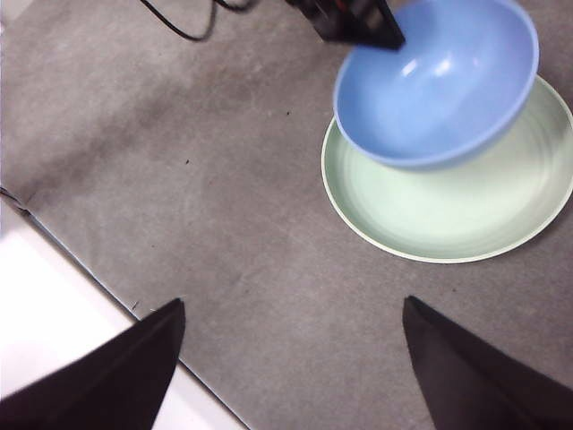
remaining TCP advance to the blue bowl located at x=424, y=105: 23 cm
the green plate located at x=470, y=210 lateral offset from the gripper axis: 14 cm right
Camera frame vertical offset sign from the gripper's centerline for the blue bowl: up
the blue bowl side relative to gripper (left/right): right
TCP approach distance the green plate: 20 cm
